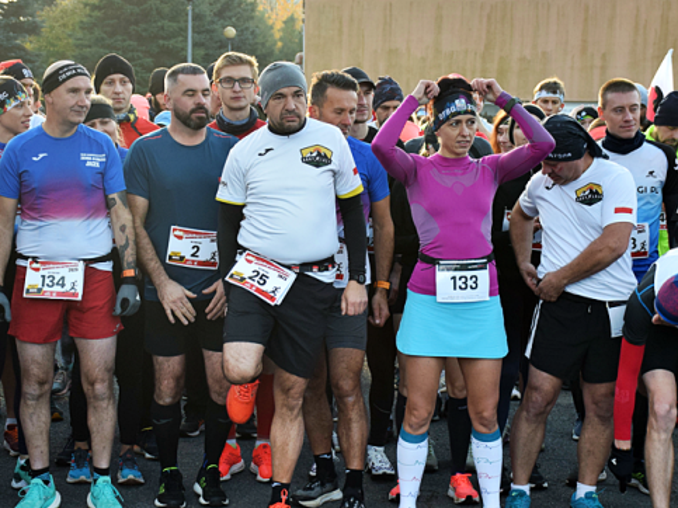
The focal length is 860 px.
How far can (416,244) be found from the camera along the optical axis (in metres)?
5.01

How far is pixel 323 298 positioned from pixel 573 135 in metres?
1.47

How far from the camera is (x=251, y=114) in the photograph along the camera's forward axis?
490cm

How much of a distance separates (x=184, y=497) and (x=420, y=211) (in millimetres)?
1962

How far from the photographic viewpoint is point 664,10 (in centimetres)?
2312

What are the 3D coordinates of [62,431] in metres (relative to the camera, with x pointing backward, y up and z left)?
(-5.99, -1.24, 1.93)

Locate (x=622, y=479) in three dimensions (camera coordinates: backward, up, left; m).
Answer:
(-4.27, -1.13, -1.42)

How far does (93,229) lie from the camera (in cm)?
446

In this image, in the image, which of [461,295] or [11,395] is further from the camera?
[11,395]

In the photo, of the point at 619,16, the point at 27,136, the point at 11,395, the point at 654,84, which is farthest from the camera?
the point at 619,16

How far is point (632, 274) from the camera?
172 inches

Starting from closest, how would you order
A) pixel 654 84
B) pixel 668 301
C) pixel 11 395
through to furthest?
pixel 668 301 < pixel 11 395 < pixel 654 84

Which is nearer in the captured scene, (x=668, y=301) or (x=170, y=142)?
(x=668, y=301)

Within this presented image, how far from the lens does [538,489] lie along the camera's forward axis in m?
4.85

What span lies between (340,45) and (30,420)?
21.2 meters

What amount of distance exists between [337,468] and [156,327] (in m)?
1.52

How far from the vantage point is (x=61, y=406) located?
6611 millimetres

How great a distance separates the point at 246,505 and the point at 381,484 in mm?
826

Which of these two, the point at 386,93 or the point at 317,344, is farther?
the point at 386,93

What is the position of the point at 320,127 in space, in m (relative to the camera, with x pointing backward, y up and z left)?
(-4.17, 0.61, 0.09)

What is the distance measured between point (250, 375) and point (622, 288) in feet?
6.22

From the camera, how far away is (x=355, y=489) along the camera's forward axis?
4.30 metres

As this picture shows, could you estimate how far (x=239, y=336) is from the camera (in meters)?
4.07
